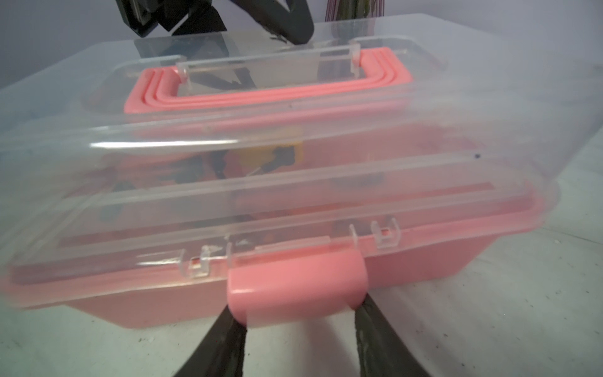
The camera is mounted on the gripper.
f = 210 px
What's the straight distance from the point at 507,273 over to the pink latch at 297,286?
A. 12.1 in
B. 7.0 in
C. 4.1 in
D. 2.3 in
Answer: B
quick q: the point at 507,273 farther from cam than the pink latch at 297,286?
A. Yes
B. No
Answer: A
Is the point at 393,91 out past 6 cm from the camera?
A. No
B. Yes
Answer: B
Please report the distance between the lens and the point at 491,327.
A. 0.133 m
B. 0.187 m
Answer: A
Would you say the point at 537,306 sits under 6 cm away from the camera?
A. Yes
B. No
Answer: B
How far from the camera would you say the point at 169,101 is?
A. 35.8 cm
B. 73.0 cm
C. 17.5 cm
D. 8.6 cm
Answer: D
